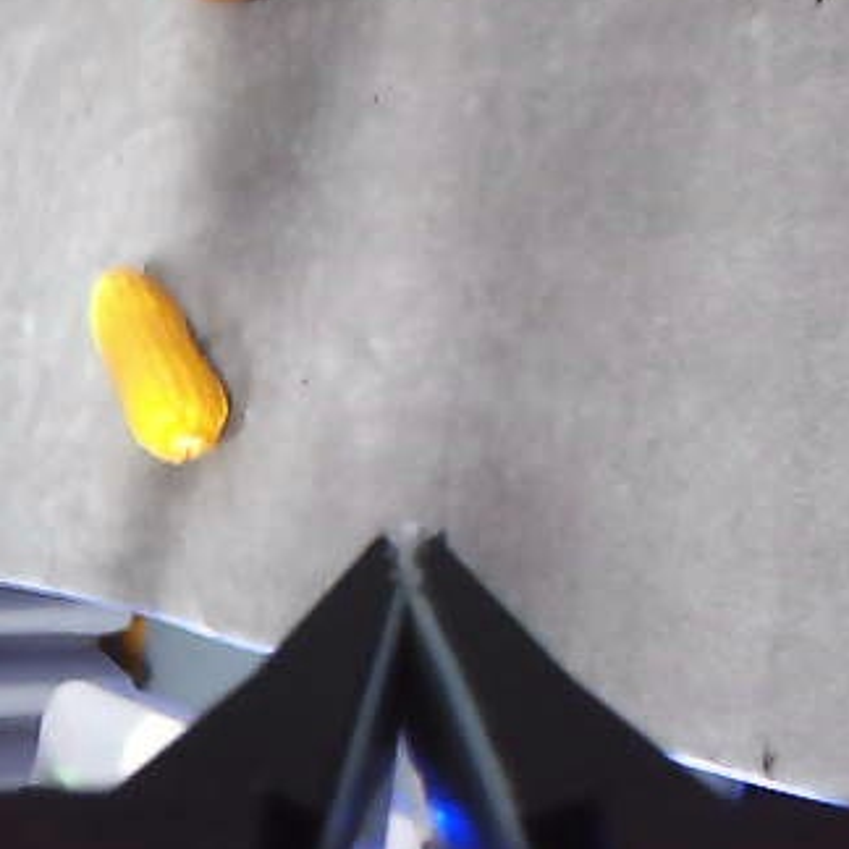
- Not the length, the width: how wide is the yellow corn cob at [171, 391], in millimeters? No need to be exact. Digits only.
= 45
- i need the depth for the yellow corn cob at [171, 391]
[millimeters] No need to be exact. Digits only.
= 566
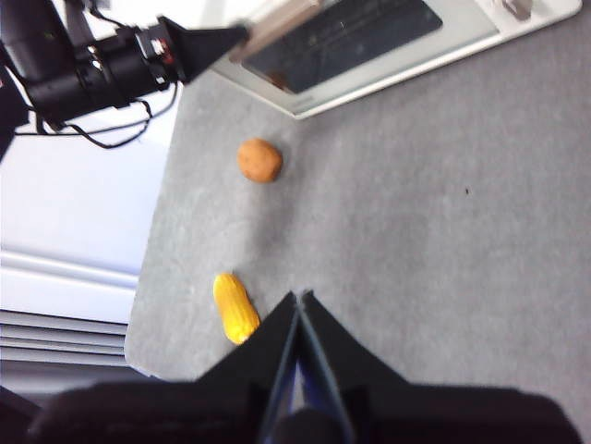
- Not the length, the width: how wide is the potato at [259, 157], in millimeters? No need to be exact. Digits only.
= 72
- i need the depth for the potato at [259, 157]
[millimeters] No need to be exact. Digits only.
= 616
